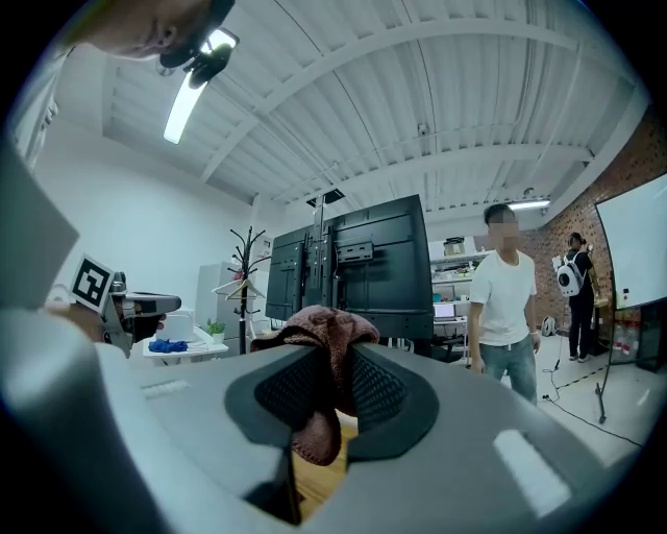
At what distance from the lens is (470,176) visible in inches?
68.46

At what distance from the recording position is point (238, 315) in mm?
1526

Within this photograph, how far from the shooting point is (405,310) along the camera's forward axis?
623 mm

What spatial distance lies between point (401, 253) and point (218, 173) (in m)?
2.759

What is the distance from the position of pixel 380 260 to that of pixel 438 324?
2477 mm

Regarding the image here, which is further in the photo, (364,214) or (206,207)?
(206,207)

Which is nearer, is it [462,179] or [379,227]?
[379,227]

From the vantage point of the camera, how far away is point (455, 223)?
8.756ft

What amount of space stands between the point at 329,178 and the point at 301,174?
0.428 metres

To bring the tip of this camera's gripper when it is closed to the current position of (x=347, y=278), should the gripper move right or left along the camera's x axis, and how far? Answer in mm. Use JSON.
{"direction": "right", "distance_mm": 66}

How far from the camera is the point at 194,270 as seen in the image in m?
1.619

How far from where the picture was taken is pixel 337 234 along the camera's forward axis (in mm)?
917

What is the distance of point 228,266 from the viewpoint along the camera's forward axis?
1518 mm

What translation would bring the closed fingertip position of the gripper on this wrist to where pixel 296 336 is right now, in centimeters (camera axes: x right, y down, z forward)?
(-1.9, -0.6, -1.1)

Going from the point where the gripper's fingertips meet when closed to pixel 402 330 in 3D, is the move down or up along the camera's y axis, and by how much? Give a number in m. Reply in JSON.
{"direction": "down", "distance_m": 0.219}

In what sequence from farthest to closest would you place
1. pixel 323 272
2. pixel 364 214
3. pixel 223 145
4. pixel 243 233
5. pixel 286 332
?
pixel 243 233
pixel 223 145
pixel 364 214
pixel 323 272
pixel 286 332

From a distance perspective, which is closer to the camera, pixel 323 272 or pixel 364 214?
pixel 323 272

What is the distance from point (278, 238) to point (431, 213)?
9.729 ft

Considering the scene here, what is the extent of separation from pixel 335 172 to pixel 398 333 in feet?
7.261

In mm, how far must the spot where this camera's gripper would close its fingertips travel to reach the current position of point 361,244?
639

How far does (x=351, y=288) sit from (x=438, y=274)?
258.8cm

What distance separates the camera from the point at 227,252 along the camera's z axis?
6.722ft

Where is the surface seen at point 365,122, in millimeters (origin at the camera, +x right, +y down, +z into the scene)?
(303, -1483, 1288)

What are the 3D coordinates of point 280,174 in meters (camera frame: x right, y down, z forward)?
(-0.834, -1.354, 2.098)

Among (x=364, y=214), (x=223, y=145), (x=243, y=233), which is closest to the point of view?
(x=364, y=214)

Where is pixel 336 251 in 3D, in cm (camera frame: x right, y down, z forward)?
(-0.1, -6.5, 78.8)

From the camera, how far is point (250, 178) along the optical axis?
210.4cm
